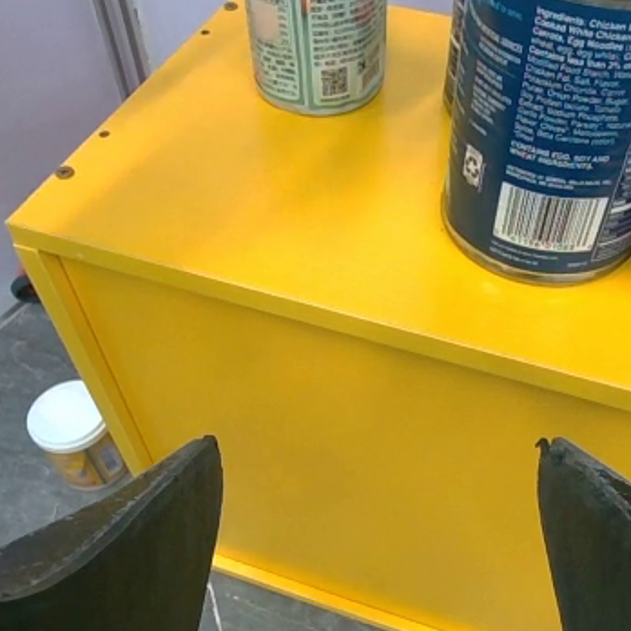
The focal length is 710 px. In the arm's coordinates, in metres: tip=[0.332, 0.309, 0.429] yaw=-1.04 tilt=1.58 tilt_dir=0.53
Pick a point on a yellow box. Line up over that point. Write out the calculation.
Yellow box: at (251, 278)
Spot straight below the gripper: (372, 593)
Offset right in the picture ≈ -0.049 m
Offset up in the picture ≈ 0.124 m
Picture right, in the arm's axes = (cos(yaw), sin(yaw)) = (cos(-1.04), sin(-1.04)) = (0.506, -0.862)
Picture up, in the arm's axes = (-sin(yaw), cos(yaw)) = (0.862, 0.506)
Move = offset right × picture right + offset up × picture up = -0.049 × (0.506, -0.862) + 0.124 × (0.862, 0.506) = (0.082, 0.105) m
Target = tip + move = (0.332, 0.309) + (0.082, 0.105) = (0.414, 0.414) m
Distance to move = √(0.082² + 0.105²) = 0.133 m
Lined up to begin with (within 0.02 m)? 0.133 ≥ 0.02, so no
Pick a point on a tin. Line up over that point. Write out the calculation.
Tin: at (590, 37)
Spot straight below the gripper: (372, 593)
Offset right in the picture ≈ 0.059 m
Offset up in the picture ≈ 0.118 m
Picture right, in the arm's axes = (cos(yaw), sin(yaw)) = (cos(-1.04), sin(-1.04)) = (0.506, -0.862)
Picture up, in the arm's axes = (-sin(yaw), cos(yaw)) = (0.862, 0.506)
Move = offset right × picture right + offset up × picture up = 0.059 × (0.506, -0.862) + 0.118 × (0.862, 0.506) = (0.132, 0.009) m
Target = tip + move = (0.332, 0.309) + (0.132, 0.009) = (0.464, 0.318) m
Distance to move = √(0.132² + 0.009²) = 0.132 m
Lined up to begin with (within 0.02 m)? 0.132 ≥ 0.02, so no
